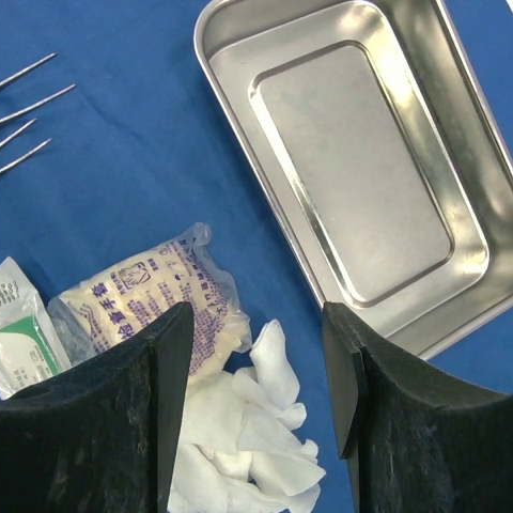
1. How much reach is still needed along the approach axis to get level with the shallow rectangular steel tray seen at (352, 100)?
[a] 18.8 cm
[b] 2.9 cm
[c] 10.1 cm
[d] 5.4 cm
[a]
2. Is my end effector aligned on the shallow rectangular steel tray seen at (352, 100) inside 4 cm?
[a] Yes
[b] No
[b]
